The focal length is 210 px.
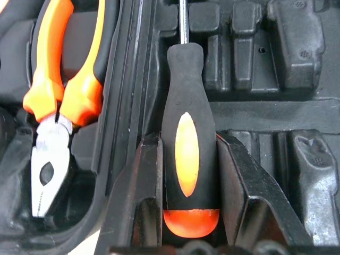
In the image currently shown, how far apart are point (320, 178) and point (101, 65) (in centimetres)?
11.7

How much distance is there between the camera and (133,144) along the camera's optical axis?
9.6 cm

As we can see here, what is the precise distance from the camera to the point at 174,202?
7.6 centimetres

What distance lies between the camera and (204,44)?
0.116 metres

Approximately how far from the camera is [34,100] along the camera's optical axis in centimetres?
11.1

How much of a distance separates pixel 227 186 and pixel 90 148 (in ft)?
0.219

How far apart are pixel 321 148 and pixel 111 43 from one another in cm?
11.5

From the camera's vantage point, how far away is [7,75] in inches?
4.77

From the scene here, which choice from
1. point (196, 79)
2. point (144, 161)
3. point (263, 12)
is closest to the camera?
point (144, 161)

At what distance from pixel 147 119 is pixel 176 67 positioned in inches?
1.09

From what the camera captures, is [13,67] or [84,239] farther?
[13,67]

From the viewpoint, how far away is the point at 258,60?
110 mm

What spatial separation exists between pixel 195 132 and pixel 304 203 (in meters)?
0.054

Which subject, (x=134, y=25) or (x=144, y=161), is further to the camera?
(x=134, y=25)

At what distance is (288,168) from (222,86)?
0.051 metres

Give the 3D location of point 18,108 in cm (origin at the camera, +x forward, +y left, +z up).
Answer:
(12.4, 9.1, 1.2)

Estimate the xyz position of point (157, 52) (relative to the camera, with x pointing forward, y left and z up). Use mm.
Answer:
(113, 7, 41)

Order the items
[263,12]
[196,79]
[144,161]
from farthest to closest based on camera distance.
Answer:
[263,12] → [196,79] → [144,161]

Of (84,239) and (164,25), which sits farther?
(164,25)

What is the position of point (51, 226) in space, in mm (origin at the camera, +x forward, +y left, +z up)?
(97, 55, -46)

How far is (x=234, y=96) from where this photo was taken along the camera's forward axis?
0.366 feet

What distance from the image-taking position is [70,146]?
10.6 cm

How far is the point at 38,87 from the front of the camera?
0.112 m
